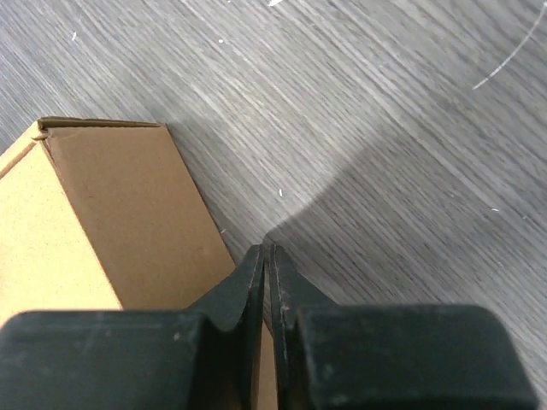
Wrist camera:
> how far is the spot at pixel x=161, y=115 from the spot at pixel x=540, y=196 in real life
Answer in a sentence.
Going straight from the spot at pixel x=540, y=196 to the spot at pixel x=161, y=115 covers 153 mm.
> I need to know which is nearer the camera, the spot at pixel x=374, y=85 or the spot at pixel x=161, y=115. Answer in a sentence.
The spot at pixel x=374, y=85 and the spot at pixel x=161, y=115 differ in depth, and the closer of them is the spot at pixel x=374, y=85.
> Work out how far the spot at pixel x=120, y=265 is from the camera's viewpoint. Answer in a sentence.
The range from the camera to the spot at pixel x=120, y=265 is 110 mm.
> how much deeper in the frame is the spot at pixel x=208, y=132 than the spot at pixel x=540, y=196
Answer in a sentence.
The front-to-back separation from the spot at pixel x=540, y=196 back to the spot at pixel x=208, y=132 is 42 mm.
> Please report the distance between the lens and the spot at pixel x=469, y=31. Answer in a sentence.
The distance from the camera to the spot at pixel x=469, y=31 is 106 mm.
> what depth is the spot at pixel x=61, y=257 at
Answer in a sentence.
The camera sees the spot at pixel x=61, y=257 at a depth of 111 mm.
